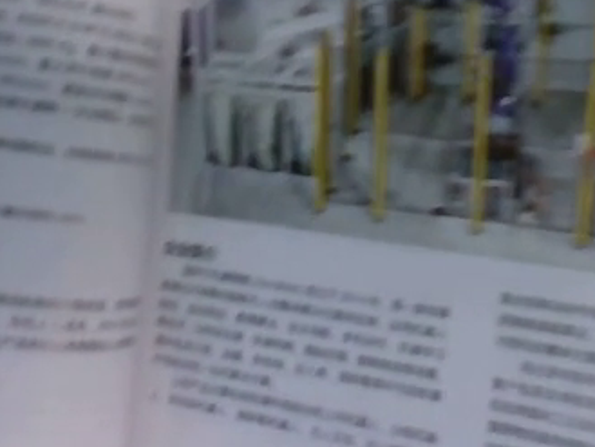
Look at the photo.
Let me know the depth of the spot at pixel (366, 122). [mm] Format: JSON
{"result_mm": 282}
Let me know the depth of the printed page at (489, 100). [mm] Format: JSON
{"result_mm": 268}
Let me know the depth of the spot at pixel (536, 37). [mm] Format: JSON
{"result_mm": 263}
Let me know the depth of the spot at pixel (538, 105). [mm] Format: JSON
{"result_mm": 262}
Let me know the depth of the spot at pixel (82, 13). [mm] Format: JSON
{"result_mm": 282}
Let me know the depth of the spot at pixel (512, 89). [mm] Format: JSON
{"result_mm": 265}
